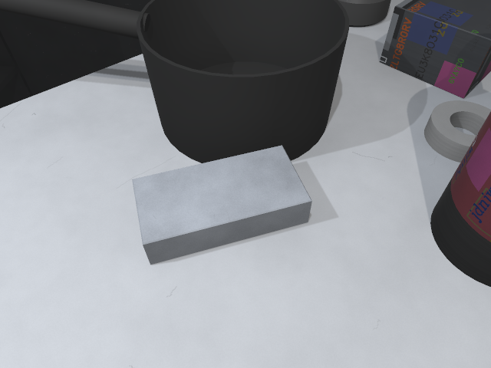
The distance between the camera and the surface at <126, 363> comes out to 23.5 cm.
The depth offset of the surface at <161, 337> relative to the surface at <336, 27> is -9.3 cm.
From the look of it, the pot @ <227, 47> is 42.3 cm from the camera.
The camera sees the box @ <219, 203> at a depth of 27.7 cm.
